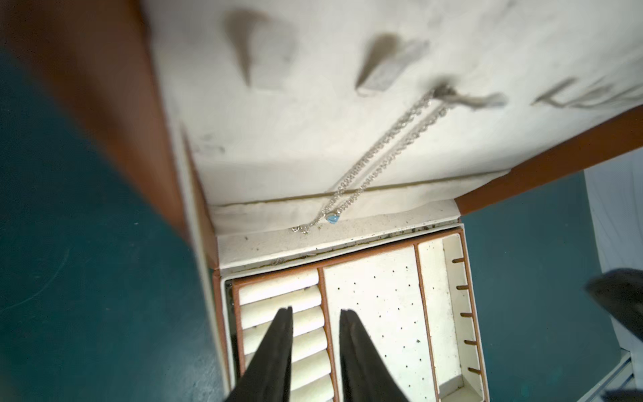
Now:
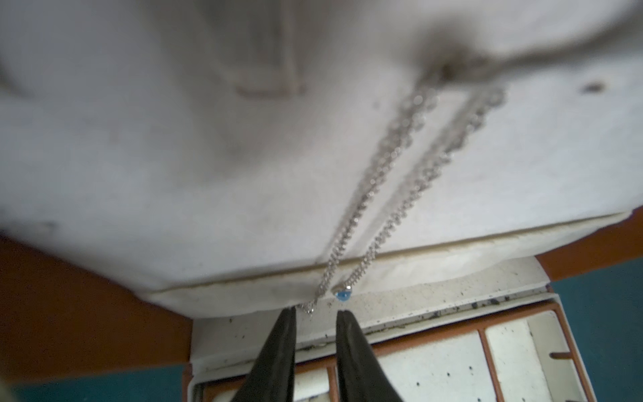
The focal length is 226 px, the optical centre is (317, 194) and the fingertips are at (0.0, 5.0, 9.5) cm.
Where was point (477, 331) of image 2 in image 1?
[413, 245]
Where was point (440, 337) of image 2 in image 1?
[390, 249]
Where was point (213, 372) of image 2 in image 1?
[237, 273]
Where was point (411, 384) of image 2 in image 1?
[371, 277]
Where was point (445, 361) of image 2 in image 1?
[392, 263]
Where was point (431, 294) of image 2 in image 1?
[387, 222]
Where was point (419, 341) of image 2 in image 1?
[377, 251]
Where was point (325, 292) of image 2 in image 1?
[321, 216]
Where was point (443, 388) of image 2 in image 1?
[389, 279]
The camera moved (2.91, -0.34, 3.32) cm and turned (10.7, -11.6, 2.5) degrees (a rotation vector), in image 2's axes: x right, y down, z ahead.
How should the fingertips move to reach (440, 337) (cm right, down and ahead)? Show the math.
In image 1: (390, 249)
Lens distortion: small
With the camera's turn undone = (390, 249) rotated by (-10.7, 11.6, -2.5) degrees = (456, 300)
Disparity in y = 300 − 337 = -37 px
Pixels from centre = 300 − 194 = 106 px
Depth = (focal length × move down − pixels from centre × move ahead) / disparity = (226 × (-0.34) − 106 × 3.32) / (-37) = (-76.84 − 351.92) / (-37) = -428.76 / (-37) = 11.6 cm
Right of the camera ≈ 6.3 cm
Down from the camera ≈ 6.9 cm
From the fingertips = (right, down, depth) − fingertips = (6.3, 6.9, 11.6) − (0.0, 5.0, 9.5) = (6.3, 1.9, 2.1) cm
If I closed now, would that point be between the fingertips? no
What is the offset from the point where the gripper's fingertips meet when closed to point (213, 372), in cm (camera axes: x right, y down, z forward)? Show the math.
In image 1: (237, 273)
Lens distortion: small
With the camera's turn undone = (237, 273) rotated by (-10.7, 11.6, -2.5) degrees = (286, 322)
Disparity in x = 286 − 213 = 73 px
Pixels from centre = 286 − 317 = -31 px
Depth = (focal length × move right − pixels from centre × move ahead) / disparity = (226 × 2.91 − (-31) × 3.32) / 73 = (657.66 − (-102.92)) / 73 = 760.58 / 73 = 10.4 cm
Right of the camera ≈ -4.8 cm
Down from the camera ≈ 7.7 cm
From the fingertips = (right, down, depth) − fingertips = (-4.8, 7.7, 10.4) − (0.0, 5.0, 9.5) = (-4.8, 2.7, 0.9) cm
If I closed now, would that point be between the fingertips? no
